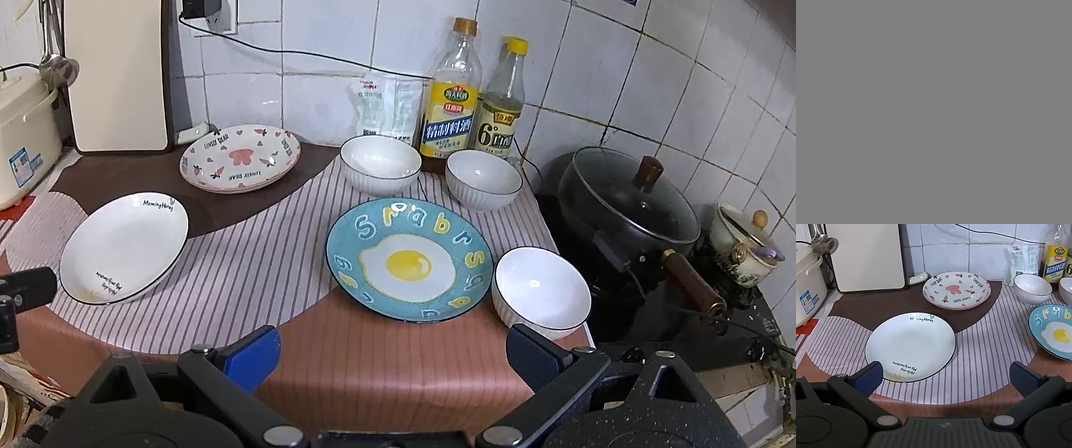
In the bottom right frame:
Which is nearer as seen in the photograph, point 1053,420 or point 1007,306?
point 1053,420

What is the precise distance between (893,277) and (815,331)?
30.3 cm

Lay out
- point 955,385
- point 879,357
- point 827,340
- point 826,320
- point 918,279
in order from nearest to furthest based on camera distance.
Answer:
point 955,385, point 879,357, point 827,340, point 826,320, point 918,279

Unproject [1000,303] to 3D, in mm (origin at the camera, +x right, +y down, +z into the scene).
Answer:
(193, -92, 544)

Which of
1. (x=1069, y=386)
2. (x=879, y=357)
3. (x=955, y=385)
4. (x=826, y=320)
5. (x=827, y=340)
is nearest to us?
(x=1069, y=386)

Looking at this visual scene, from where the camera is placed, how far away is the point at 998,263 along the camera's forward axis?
60.6 centimetres

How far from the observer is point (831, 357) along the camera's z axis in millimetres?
453

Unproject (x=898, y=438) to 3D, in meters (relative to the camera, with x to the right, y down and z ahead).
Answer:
(-0.011, 0.032, 0.055)

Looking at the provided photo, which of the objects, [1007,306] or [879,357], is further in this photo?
[1007,306]

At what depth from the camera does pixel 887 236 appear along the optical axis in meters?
0.526

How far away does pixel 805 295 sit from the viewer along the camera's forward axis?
0.506 metres

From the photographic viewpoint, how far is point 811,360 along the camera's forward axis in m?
0.448

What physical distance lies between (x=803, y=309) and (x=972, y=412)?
1.790 feet

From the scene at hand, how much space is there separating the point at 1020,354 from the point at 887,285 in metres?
0.453

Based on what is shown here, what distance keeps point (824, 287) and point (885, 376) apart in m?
0.442

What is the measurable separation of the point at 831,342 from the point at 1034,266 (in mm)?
656

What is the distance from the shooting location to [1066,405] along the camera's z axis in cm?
6.1

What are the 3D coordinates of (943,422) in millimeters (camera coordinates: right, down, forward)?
(3, 29, 63)

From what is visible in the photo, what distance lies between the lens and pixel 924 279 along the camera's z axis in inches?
24.91

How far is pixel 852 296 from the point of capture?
2.084ft

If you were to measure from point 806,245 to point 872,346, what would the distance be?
0.475 metres

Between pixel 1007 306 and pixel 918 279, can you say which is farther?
pixel 918 279

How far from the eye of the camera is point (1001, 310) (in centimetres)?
52.2
